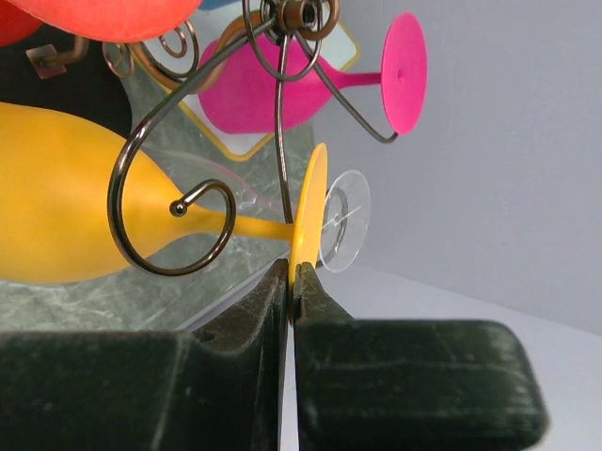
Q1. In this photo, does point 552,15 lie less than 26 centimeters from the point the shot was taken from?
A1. no

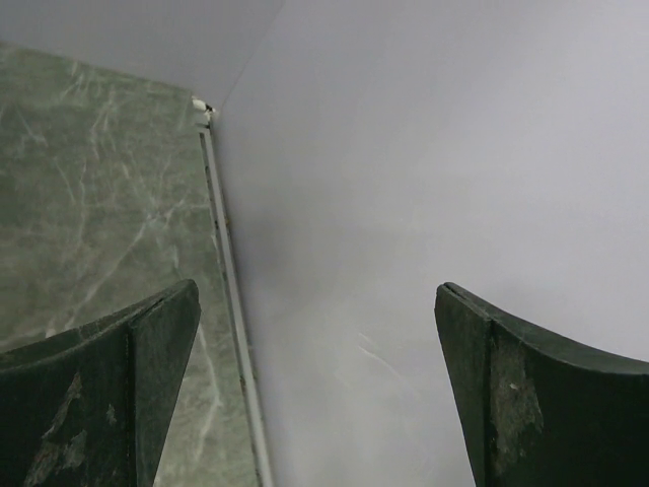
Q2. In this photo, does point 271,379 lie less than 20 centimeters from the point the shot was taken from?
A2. no

